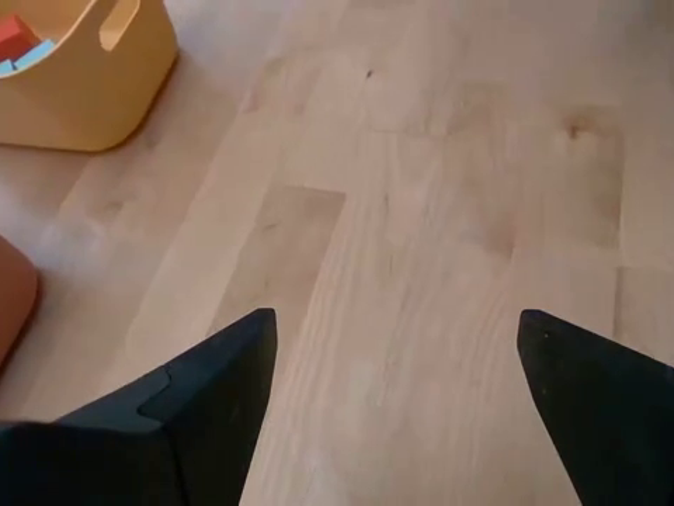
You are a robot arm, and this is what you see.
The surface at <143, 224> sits 28 cm from the camera.
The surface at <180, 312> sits 25 cm from the camera.
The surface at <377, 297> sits 22 cm from the camera.
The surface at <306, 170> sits 27 cm from the camera.
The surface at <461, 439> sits 19 cm from the camera.
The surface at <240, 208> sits 27 cm from the camera.
